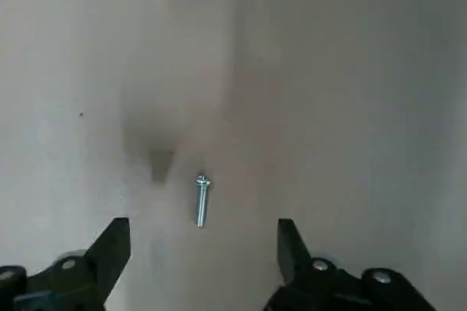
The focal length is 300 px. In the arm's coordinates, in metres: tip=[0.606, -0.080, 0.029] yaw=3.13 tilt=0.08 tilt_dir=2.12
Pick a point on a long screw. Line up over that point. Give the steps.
Long screw: pixel (202, 201)
Spot straight below the gripper: (206, 202)
Offset right in the image ≈ -0.002 m
Offset up in the image ≈ 0.000 m
Image right, in the arm's axes = (cos(yaw), sin(yaw)) = (cos(3.13), sin(3.13)) = (-1.000, 0.012)
Image up, in the arm's axes = (-sin(yaw), cos(yaw)) = (-0.012, -1.000)
Move = offset right · image right + offset up · image up = -0.002 · (-1.000, 0.012) + 0.000 · (-0.012, -1.000) = (0.002, 0.000) m
New position = tip + move = (0.606, -0.080) + (0.002, 0.000) = (0.608, -0.080) m
Length of the move = √(0.002² + 0.000²) = 0.002 m
Already lined up (within 0.02 m)? 0.002 < 0.02, so yes
